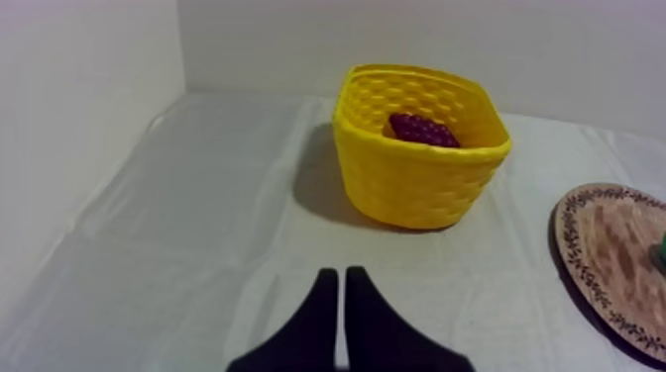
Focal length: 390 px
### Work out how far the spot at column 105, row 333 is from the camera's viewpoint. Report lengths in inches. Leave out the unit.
11.1

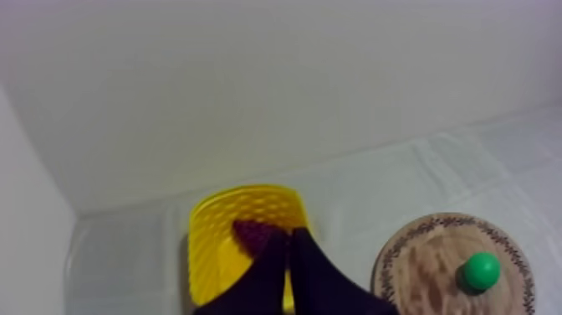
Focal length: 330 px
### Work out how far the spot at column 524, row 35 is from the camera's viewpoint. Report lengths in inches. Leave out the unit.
25.7

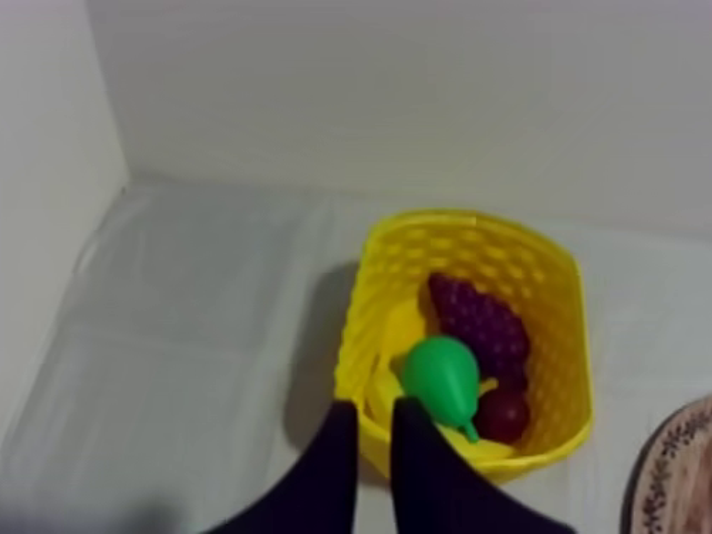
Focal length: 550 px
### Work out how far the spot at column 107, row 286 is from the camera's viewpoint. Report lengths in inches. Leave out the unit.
21.8

